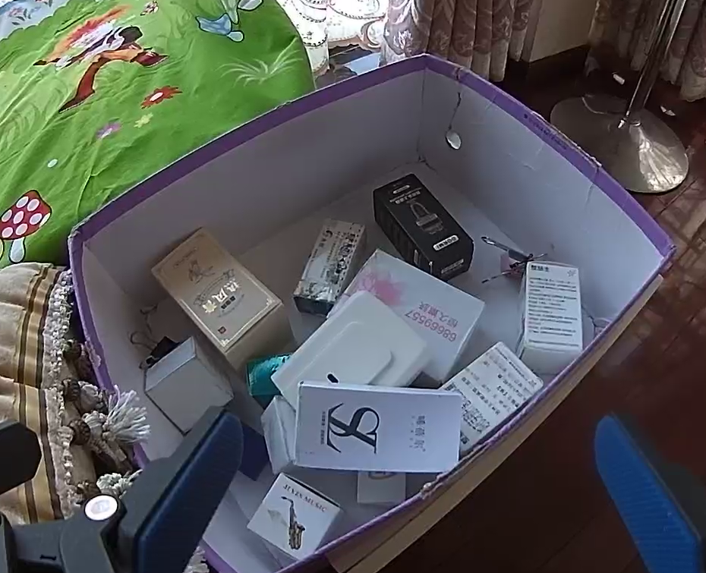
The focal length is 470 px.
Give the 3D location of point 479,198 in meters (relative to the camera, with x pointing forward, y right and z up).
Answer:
(0.385, 0.107, 0.076)

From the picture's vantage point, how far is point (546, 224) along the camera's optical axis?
1.075ft

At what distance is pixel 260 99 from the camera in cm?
32.6

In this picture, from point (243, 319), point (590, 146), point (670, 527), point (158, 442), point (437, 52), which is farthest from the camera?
point (590, 146)

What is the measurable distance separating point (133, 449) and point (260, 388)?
109mm

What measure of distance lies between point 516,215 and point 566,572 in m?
0.659

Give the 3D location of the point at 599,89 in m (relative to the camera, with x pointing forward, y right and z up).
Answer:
(1.284, 0.792, 0.655)

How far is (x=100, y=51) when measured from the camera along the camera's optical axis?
1.399 ft

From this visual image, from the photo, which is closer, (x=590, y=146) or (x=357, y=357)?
(x=357, y=357)

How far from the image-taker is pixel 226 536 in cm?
21.5

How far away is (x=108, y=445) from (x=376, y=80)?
11.76 inches

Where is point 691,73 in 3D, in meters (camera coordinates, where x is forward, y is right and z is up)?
(1.072, 1.044, 0.685)

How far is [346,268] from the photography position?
1.119 ft

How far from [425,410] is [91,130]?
346mm

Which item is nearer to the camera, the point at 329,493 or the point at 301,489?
the point at 301,489

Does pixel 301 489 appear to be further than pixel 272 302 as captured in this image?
No

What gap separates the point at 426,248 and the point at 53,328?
0.812 ft

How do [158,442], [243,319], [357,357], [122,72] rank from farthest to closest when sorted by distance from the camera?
[122,72], [243,319], [357,357], [158,442]

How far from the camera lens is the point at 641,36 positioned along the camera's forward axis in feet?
3.710

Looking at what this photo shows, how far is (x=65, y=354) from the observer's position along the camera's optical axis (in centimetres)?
20.6

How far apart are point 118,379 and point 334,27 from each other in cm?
109.6

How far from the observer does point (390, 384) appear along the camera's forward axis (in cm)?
26.4

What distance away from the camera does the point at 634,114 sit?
3.434ft
